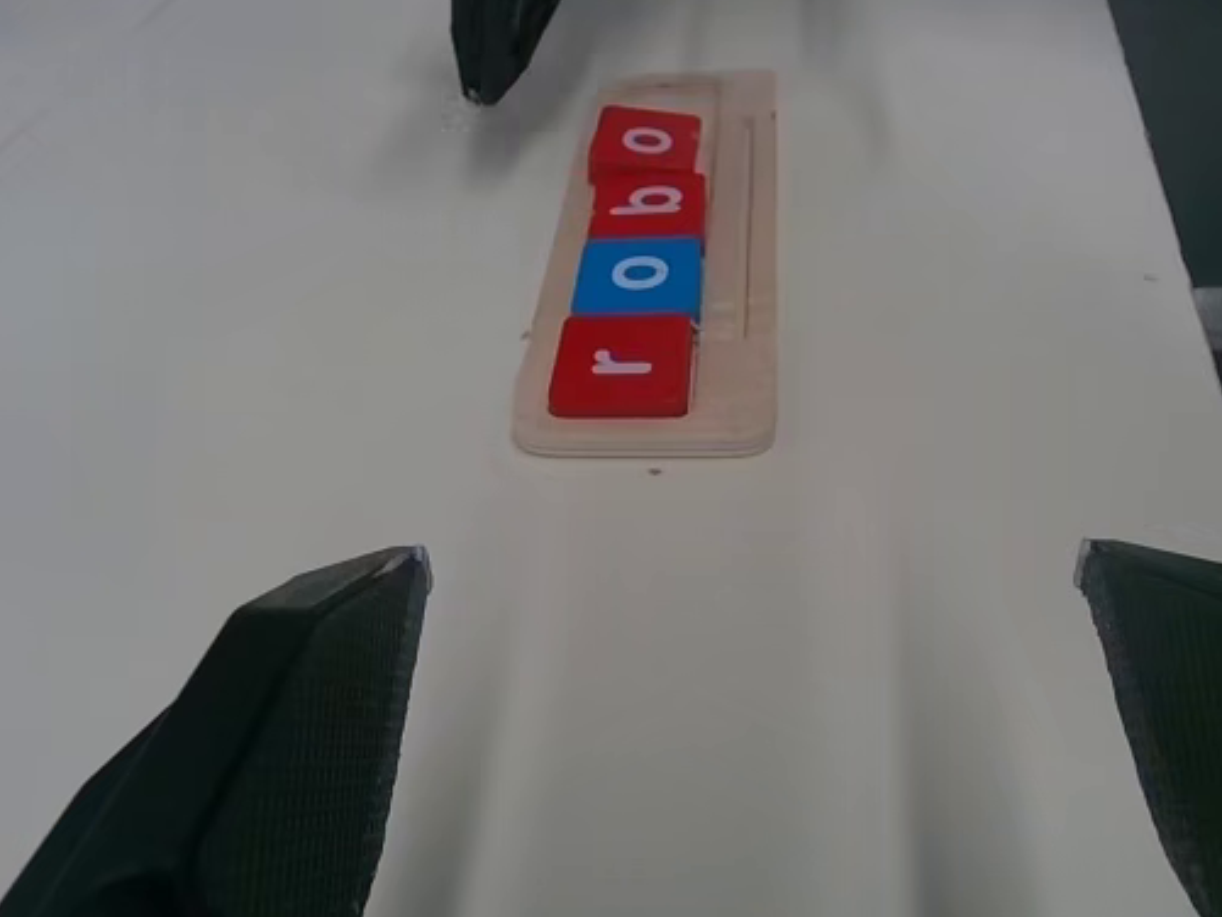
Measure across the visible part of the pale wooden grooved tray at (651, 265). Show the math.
Physical span ~ 6.0 cm
Edge pixels: (550, 265), (774, 265)
Apparent span = 774 - 550 = 224 px
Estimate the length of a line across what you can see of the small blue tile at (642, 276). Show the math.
Physical span ~ 3.2 cm
Edge pixels: (579, 273), (700, 280)
Apparent span = sqrt((700 - 579)**2 + (280 - 273)**2) = 121 px
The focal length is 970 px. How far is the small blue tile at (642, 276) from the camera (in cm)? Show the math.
Distance from the camera = focal length * physical span / apparent span = 970 * 3.2 / 121 = 25.7 cm
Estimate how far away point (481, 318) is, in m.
0.247
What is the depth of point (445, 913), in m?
0.154
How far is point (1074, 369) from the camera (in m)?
0.221
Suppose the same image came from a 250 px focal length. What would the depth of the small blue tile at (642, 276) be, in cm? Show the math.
Distance from the camera = focal length * physical span / apparent span = 250 * 3.2 / 121 = 6.6 cm
